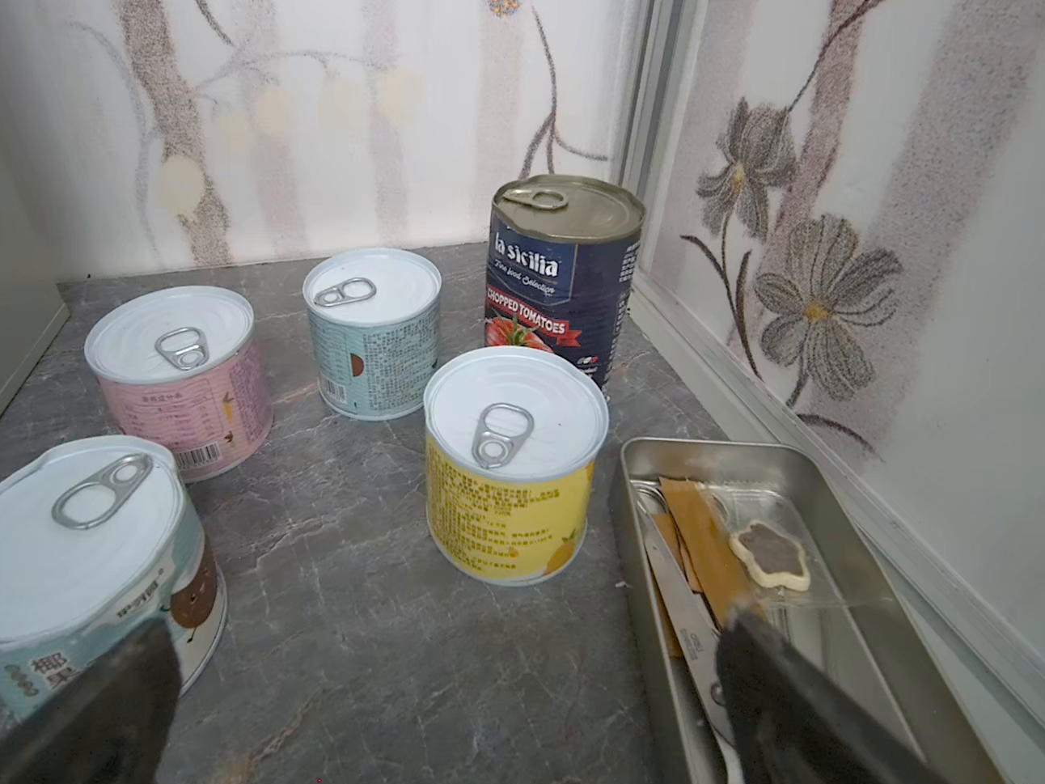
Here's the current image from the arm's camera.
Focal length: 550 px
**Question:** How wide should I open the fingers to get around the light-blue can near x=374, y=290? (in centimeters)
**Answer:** 6.7 cm

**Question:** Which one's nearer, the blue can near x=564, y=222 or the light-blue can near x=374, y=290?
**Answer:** the blue can

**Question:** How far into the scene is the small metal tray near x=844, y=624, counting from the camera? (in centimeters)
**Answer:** 21.3 cm

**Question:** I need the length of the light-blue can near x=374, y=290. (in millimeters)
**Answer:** 94 mm

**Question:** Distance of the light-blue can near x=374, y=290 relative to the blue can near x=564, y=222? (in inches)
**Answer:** 4.1 in

